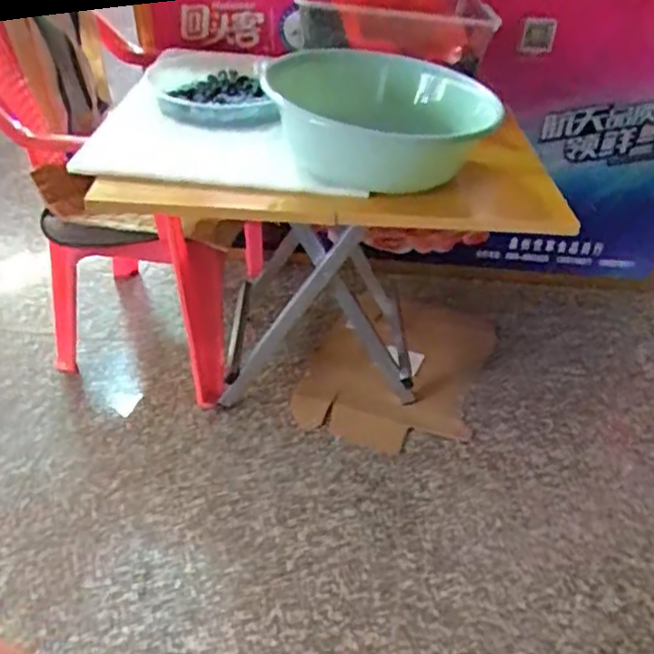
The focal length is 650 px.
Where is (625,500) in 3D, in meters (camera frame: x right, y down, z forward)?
(0.485, 0.281, 1.055)

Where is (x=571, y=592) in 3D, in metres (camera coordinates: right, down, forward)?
(0.353, 0.383, 0.937)

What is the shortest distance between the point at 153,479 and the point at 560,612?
0.651m

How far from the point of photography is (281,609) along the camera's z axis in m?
0.902

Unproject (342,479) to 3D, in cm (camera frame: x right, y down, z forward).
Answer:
(2.6, 25.0, 106.9)

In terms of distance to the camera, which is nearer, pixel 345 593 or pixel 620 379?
pixel 345 593

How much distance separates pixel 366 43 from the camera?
0.945m

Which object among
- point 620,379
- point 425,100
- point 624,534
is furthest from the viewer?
point 620,379

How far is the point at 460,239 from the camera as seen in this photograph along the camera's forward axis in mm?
1447

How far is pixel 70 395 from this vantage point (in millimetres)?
1209

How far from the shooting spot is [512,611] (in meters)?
0.915

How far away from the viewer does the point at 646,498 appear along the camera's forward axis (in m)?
1.055

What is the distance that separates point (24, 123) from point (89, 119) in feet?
0.716

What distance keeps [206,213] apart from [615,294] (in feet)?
3.539

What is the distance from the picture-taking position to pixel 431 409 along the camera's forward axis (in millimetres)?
1208

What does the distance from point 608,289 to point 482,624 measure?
894 millimetres

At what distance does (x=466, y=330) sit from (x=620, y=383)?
1.083 ft

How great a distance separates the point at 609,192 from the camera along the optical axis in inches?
54.79

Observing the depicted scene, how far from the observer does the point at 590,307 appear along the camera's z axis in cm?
148.0

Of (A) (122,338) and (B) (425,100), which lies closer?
(B) (425,100)

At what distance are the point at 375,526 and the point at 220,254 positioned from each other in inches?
19.65

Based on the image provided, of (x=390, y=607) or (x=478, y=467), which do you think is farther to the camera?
(x=478, y=467)

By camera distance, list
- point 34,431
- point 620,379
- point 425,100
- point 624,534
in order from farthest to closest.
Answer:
point 620,379 > point 34,431 > point 624,534 > point 425,100
